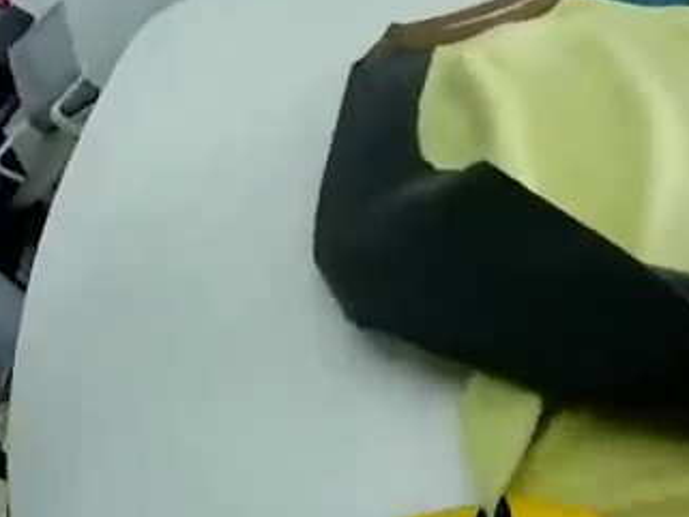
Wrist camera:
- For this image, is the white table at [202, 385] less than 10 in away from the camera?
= yes
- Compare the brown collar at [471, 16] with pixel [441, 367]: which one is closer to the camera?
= pixel [441, 367]
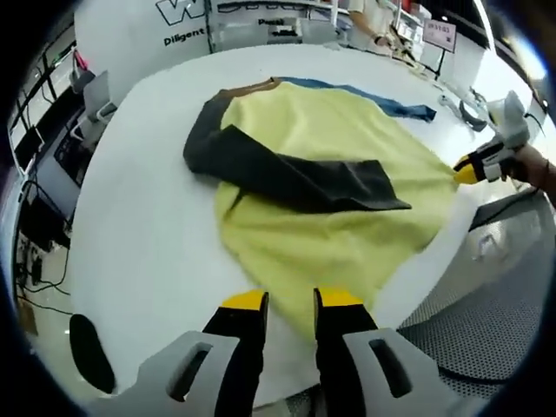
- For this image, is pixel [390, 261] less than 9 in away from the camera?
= yes
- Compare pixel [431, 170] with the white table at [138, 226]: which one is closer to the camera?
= white table at [138, 226]
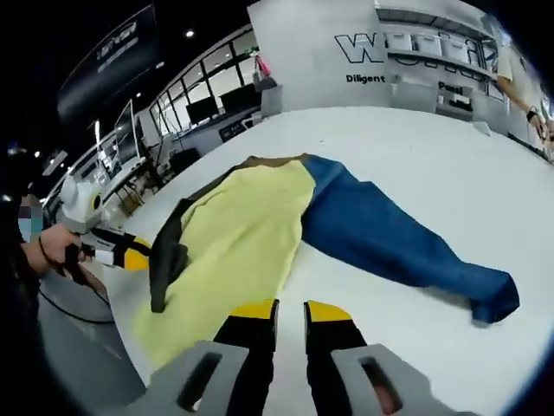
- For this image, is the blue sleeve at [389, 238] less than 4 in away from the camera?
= no
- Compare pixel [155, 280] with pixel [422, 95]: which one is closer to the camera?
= pixel [155, 280]
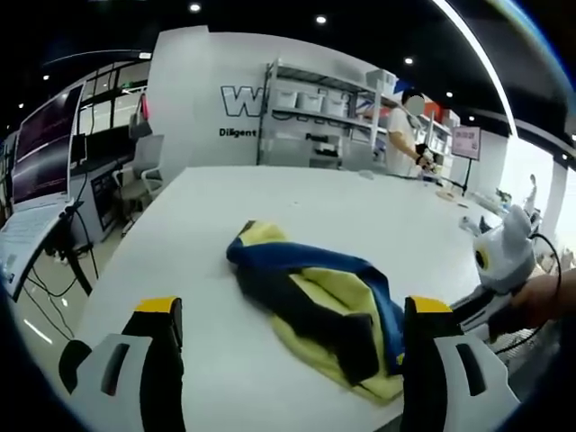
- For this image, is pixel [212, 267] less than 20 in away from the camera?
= yes
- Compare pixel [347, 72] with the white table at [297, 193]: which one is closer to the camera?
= white table at [297, 193]
